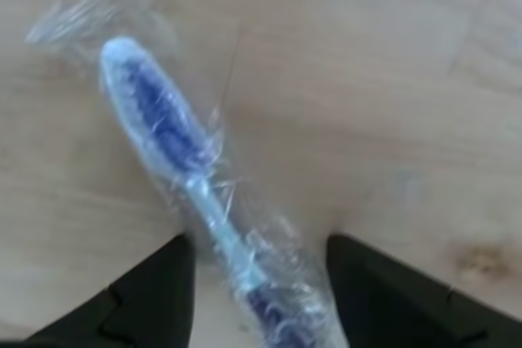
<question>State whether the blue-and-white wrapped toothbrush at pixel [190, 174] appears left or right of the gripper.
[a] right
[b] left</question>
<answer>b</answer>
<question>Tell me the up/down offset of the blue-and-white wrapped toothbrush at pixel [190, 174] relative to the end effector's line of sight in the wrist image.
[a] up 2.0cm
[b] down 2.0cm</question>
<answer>a</answer>
